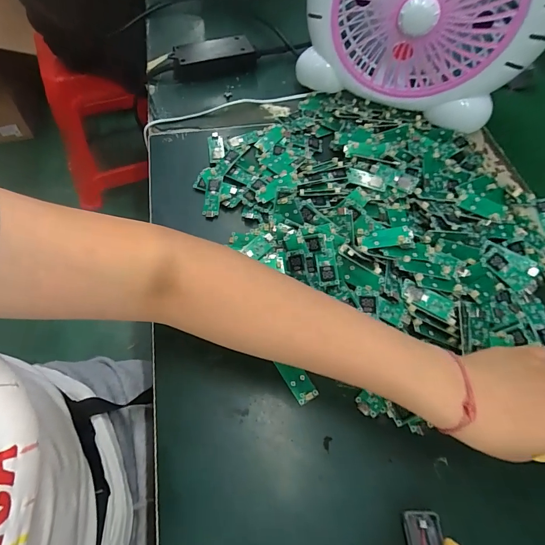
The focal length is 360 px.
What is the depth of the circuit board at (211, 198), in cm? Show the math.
Edges: (215, 178), (210, 219)
Real span ≈ 4.7 cm
Apparent span = √((215 - 210)² + (219 - 178)²) = 41 px
Distance from the camera = focal length × real span / apparent span = 360 × 4.7 / 41 = 41.3 cm
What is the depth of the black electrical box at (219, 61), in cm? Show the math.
Edges: (172, 66), (256, 50)
Real span ≈ 12.6 cm
Apparent span = √((256 - 172)² + (66 - 50)²) = 86 px
Distance from the camera = focal length × real span / apparent span = 360 × 12.6 / 86 = 52.7 cm
